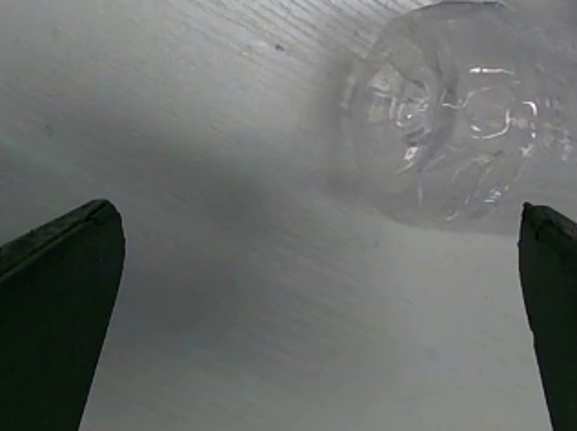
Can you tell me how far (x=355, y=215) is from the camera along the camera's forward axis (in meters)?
0.246

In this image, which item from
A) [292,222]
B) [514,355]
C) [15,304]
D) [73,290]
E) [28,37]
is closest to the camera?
[15,304]

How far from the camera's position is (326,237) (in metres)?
0.246

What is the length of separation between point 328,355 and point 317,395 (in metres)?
0.015

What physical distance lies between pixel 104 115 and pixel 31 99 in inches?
0.85

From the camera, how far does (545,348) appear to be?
0.426ft

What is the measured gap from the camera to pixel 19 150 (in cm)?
22.1

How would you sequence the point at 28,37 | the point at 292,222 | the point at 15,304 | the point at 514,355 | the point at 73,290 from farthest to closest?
the point at 514,355 → the point at 292,222 → the point at 28,37 → the point at 73,290 → the point at 15,304

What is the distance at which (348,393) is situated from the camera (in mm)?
263

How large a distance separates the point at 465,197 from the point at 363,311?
0.071 m

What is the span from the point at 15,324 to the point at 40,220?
126mm

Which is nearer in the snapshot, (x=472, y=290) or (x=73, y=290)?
(x=73, y=290)

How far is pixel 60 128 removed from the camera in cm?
22.2

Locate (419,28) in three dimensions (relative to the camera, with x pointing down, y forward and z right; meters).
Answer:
(-0.049, 0.181, 0.034)

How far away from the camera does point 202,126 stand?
0.229 m

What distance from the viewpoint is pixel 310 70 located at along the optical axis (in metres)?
0.230

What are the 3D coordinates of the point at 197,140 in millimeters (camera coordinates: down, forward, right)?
(-24, 230, -29)

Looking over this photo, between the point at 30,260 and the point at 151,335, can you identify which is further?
the point at 151,335

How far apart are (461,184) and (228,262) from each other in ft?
0.282

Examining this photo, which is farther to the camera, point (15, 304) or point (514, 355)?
point (514, 355)

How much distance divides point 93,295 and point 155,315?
105 mm

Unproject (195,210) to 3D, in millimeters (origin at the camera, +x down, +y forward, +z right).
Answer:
(-2, 236, -30)

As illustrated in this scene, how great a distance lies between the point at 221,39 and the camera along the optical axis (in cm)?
22.3
